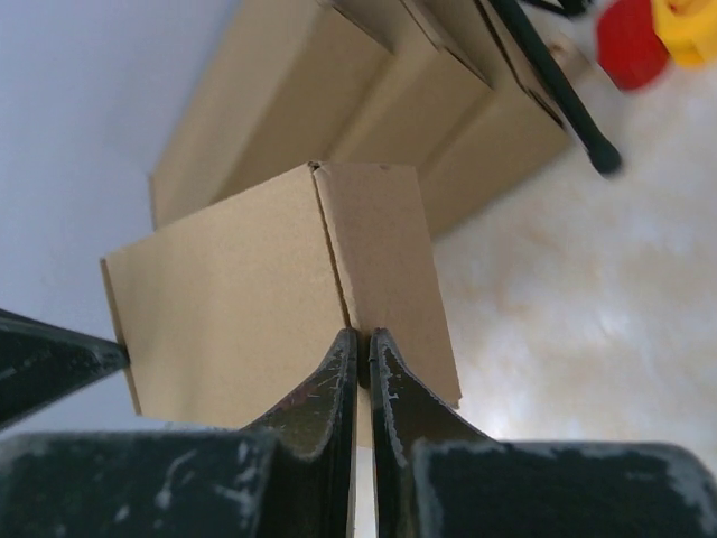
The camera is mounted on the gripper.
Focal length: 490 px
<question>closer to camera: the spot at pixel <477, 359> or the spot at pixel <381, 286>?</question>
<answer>the spot at pixel <381, 286></answer>
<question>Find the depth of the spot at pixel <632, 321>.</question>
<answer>roughly 29.8 centimetres</answer>
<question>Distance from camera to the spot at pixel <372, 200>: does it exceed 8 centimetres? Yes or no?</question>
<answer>yes</answer>
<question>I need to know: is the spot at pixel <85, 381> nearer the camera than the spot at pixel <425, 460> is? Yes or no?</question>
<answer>no</answer>
